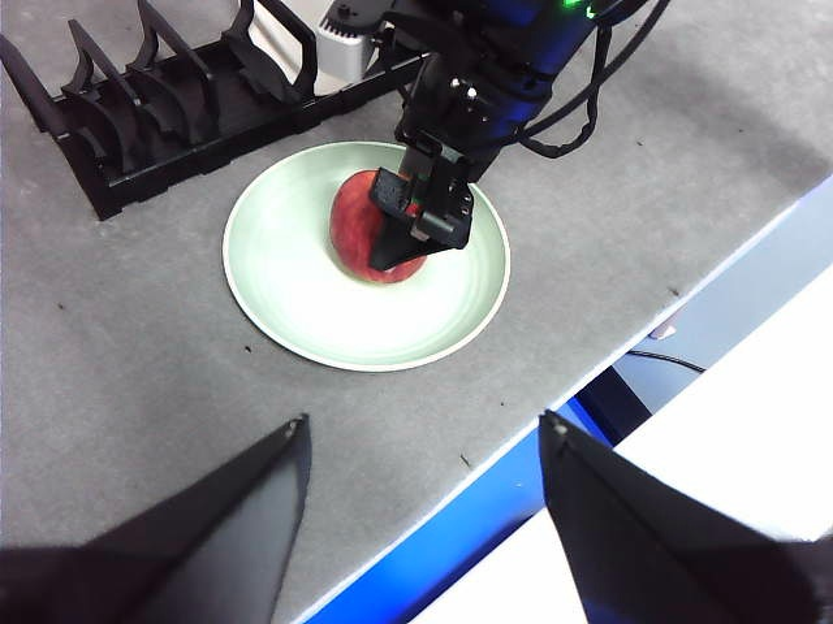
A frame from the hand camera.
- Do I correct left or right to get aligned with the plate @ (326, 325)?
- Left
- Is the gripper more to the left than the apple @ (358, 228) is? (Y/N)
- N
- Give the along-axis distance from the fingertip plane to the plate @ (326, 325).
- Around 25.7 cm
- the depth at the apple @ (358, 228)?
- Around 37.6 cm
